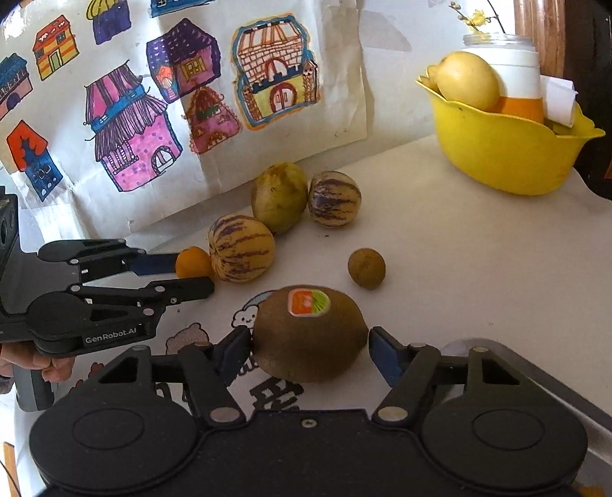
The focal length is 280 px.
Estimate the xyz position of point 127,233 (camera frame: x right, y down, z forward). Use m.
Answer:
(-0.173, -0.030, 0.232)

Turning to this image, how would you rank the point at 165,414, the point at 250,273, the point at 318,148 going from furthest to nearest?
the point at 318,148 → the point at 250,273 → the point at 165,414

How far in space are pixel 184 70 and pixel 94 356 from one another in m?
0.26

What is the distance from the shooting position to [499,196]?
24.1cm

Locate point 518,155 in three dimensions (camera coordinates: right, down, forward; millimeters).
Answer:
(181, -94, 187)

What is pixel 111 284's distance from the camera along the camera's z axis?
25.1 cm

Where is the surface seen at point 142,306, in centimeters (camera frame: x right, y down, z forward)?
(-10.8, 2.7, 16.0)

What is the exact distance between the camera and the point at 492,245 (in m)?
0.21

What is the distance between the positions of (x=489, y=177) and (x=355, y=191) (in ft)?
0.46

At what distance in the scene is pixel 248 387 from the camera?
16.8 cm

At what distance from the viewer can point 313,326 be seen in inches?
4.80

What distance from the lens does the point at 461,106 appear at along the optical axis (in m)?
0.19

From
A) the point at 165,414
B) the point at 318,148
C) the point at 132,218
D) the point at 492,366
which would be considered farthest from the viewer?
the point at 318,148

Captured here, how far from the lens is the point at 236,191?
0.895 ft

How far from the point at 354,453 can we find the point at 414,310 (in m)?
0.15

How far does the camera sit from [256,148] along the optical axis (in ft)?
0.83

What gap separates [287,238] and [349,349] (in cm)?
14.5

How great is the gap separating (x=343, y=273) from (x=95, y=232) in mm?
231

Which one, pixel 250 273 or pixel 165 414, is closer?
pixel 165 414

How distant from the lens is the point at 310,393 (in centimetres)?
15.9

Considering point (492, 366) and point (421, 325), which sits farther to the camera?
point (421, 325)

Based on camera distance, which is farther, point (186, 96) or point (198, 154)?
point (198, 154)

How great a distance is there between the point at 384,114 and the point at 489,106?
0.472 feet
